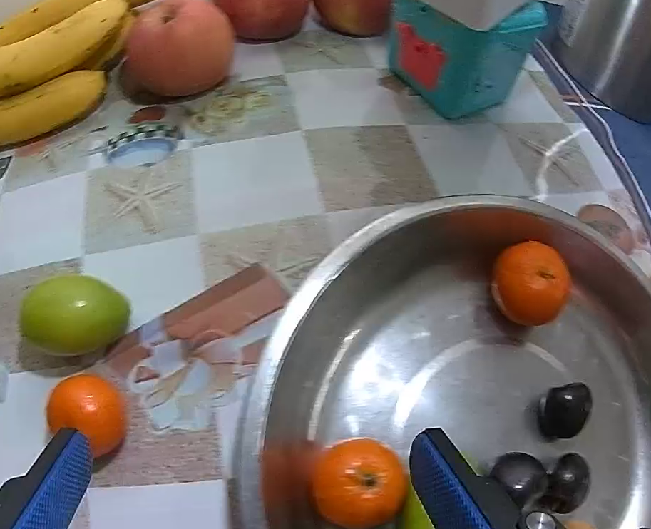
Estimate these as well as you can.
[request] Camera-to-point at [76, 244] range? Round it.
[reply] 21 centimeters
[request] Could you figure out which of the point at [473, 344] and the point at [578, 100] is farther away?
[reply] The point at [578, 100]
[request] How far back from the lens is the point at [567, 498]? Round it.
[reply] 15 centimeters
